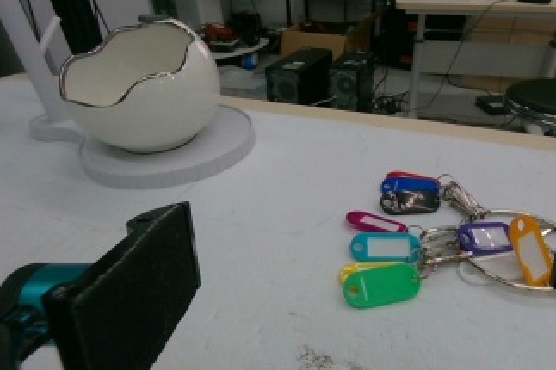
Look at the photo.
<question>6.9 centimetres wide hole, the bowl pass or not
(Y/N)</question>
<answer>N</answer>
<question>Distance from the bowl at (x=136, y=86) to the key tags at (x=393, y=248)? Answer in a sentence.</question>
<answer>In the real scene, the key tags and the bowl are separated by 22.8 centimetres, point to point.</answer>
<question>Give me the depth of the bowl. Answer in a sentence.</question>
<answer>The photo places the bowl at a depth of 28.6 centimetres.</answer>
